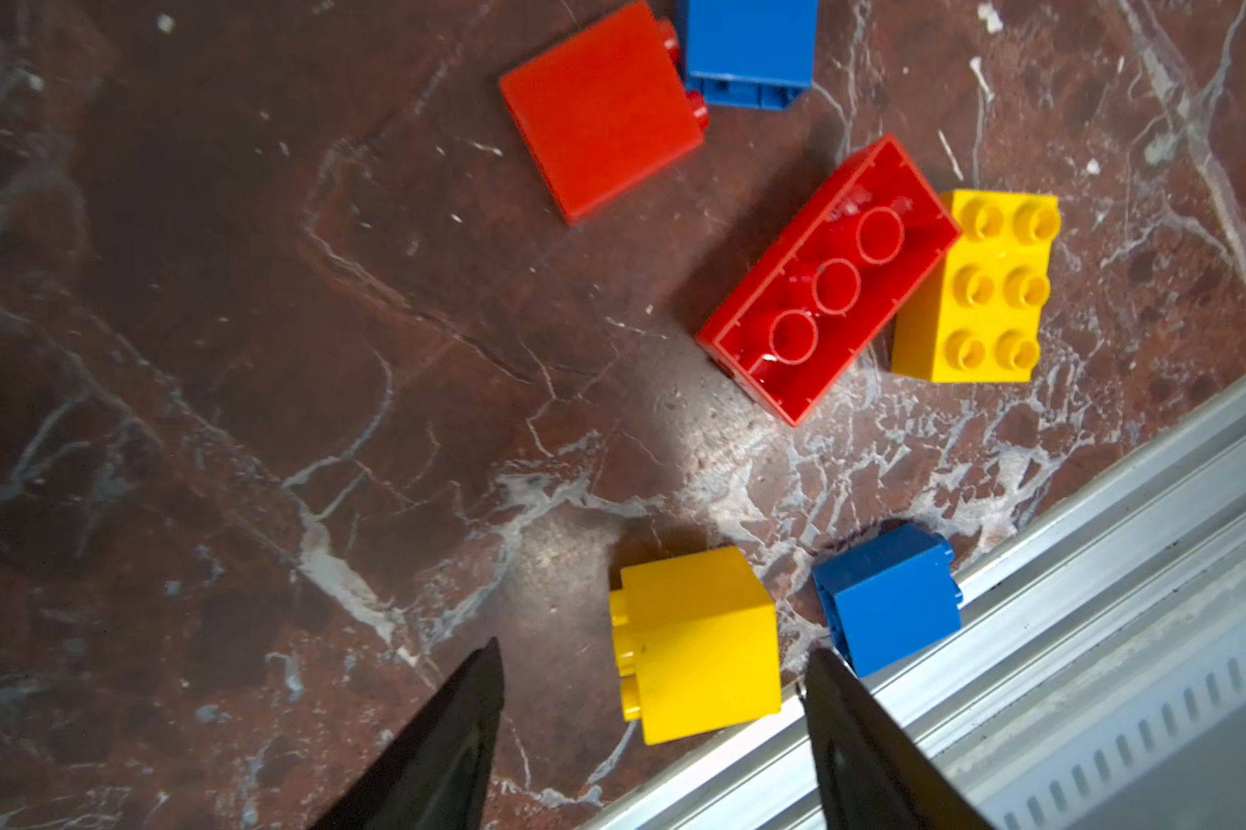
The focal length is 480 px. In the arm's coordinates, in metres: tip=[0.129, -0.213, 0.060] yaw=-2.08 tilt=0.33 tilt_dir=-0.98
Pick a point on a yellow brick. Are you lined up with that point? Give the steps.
Yellow brick: at (694, 611)
Where the gripper would land: (619, 548)
Offset right in the picture ≈ 0.016 m
Offset up in the picture ≈ -0.005 m
Picture right, in the arm's axes = (cos(yaw), sin(yaw)) = (cos(-2.08), sin(-2.08)) = (-0.487, -0.873)
Picture up, in the arm's axes = (-sin(yaw), cos(yaw)) = (0.873, -0.487)
Move = offset right × picture right + offset up × picture up = 0.016 × (-0.487, -0.873) + (-0.005) × (0.873, -0.487) = (-0.012, -0.012) m
New position = tip + move = (0.129, -0.213) + (-0.012, -0.012) = (0.117, -0.225) m
Distance to move = √((-0.012)² + (-0.012)²) = 0.017 m
Lined up (within 0.02 m)? 0.017 < 0.02, so yes
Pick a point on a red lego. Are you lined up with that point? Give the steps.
Red lego: at (609, 119)
Where the gripper would land: (619, 548)
Offset right in the picture ≈ -0.003 m
Offset up in the picture ≈ 0.110 m
Picture right, in the arm's axes = (cos(yaw), sin(yaw)) = (cos(-2.08), sin(-2.08)) = (-0.487, -0.873)
Picture up, in the arm's axes = (-sin(yaw), cos(yaw)) = (0.873, -0.487)
Move = offset right × picture right + offset up × picture up = -0.003 × (-0.487, -0.873) + 0.110 × (0.873, -0.487) = (0.097, -0.051) m
New position = tip + move = (0.129, -0.213) + (0.097, -0.051) = (0.226, -0.264) m
Distance to move = √(0.097² + (-0.051)²) = 0.110 m
Lined up (within 0.02 m)? 0.110 ≥ 0.02, so no
